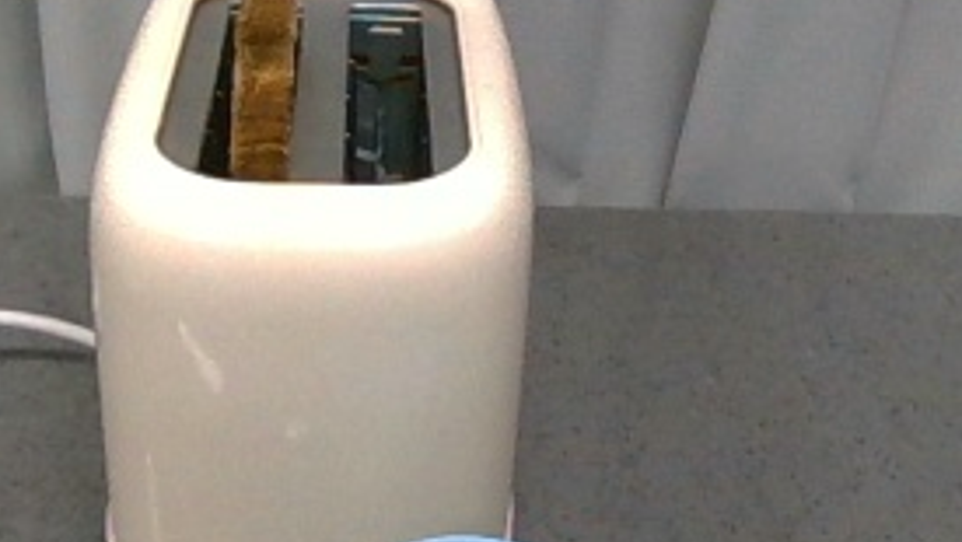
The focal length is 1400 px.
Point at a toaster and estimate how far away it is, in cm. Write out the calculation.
Position in the image: (309, 333)
Edge pixels: (92, 290), (526, 290)
Apparent size = 526 − 92 = 434 px
Actual size ≈ 12.3 cm
Distance from the camera = focal length × actual size ÷ apparent size = 1400 × 12.3 ÷ 434 = 39.7 cm
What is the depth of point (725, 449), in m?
0.55
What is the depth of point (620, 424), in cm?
56.4
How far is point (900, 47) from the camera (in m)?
0.67
